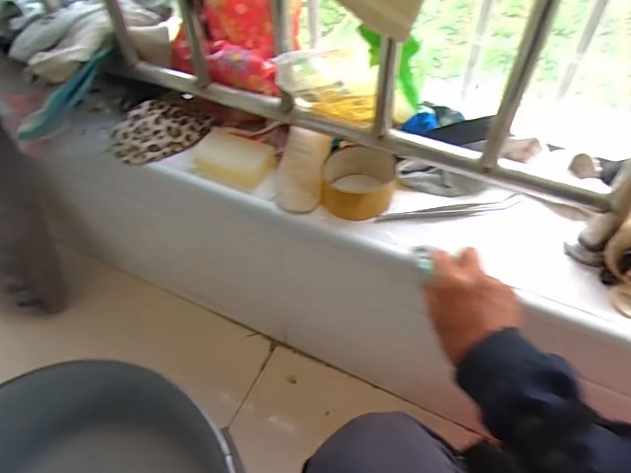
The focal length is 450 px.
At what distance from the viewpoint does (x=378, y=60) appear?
1.515 feet

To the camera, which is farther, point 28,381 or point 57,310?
point 57,310

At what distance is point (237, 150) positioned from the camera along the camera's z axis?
2.050 ft

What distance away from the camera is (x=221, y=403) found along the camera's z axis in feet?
3.953

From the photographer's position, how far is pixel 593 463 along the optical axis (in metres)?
0.298

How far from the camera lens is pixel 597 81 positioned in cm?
56.8

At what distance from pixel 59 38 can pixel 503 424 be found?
710mm

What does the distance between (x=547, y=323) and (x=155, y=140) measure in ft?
1.807

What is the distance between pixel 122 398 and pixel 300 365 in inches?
11.78

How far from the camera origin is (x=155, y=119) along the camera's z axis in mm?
633

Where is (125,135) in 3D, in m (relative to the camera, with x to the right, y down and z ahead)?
(-0.263, -0.140, 0.628)

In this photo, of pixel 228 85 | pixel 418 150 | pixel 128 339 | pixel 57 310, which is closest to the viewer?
pixel 418 150

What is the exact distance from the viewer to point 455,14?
59.6 cm

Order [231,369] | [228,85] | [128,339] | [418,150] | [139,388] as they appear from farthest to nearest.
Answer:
[231,369], [128,339], [139,388], [228,85], [418,150]

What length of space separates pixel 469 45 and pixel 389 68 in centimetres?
23.1

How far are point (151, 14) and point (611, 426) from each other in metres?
0.737

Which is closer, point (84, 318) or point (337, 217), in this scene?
point (337, 217)

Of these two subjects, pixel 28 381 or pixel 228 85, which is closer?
pixel 228 85

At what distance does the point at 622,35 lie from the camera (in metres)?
0.529

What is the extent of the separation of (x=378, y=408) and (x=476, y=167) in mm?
502

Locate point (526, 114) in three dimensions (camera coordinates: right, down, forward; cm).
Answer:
(29.6, -17.1, 62.8)

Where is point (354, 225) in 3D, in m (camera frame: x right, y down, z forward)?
(0.048, -0.013, 0.552)

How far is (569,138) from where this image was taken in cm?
61.3
